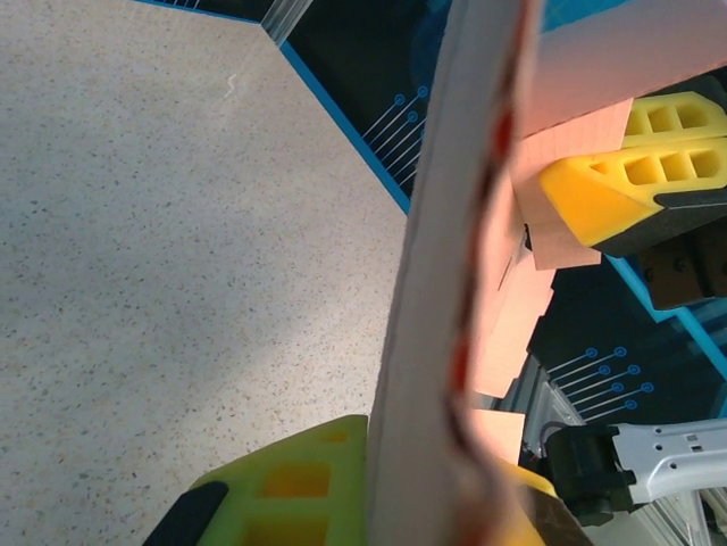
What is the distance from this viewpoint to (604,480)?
422mm

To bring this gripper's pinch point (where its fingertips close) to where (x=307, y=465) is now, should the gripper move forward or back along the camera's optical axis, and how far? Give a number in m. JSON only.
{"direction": "back", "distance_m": 0.023}

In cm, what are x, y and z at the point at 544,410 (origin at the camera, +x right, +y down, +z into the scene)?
(29.2, 22.2, 70.9)

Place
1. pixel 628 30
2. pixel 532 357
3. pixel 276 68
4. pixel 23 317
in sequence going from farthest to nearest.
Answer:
pixel 532 357
pixel 276 68
pixel 23 317
pixel 628 30

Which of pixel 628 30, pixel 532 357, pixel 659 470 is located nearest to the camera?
pixel 628 30

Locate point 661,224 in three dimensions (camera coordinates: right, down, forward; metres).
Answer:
(0.110, -0.018, 0.161)

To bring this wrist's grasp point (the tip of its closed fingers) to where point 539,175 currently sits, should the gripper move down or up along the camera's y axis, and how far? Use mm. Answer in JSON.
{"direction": "up", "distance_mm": 71}

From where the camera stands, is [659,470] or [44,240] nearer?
[44,240]

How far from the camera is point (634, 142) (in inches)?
6.20

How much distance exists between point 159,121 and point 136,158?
7.0cm

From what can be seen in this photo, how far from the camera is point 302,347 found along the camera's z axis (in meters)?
0.44

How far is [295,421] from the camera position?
15.40 inches

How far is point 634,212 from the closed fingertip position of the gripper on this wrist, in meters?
0.12

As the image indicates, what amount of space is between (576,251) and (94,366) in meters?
0.32

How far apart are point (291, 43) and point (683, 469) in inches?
33.15

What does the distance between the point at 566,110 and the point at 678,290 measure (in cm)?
11.6

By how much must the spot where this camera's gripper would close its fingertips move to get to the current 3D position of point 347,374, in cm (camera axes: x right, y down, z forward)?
(-1.8, 7.3, 36.9)

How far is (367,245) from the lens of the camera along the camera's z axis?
0.62 m

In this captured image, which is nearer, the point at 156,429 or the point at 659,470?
the point at 156,429

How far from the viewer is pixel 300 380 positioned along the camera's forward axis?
0.42 m

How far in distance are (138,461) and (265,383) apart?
0.394ft

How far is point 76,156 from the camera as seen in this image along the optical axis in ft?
1.26

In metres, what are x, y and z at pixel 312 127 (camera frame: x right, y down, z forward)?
(-0.079, -0.225, 0.688)

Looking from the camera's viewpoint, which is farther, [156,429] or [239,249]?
[239,249]

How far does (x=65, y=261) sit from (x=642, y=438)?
1.765ft

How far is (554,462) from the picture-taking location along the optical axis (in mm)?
462

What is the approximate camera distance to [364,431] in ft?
0.26
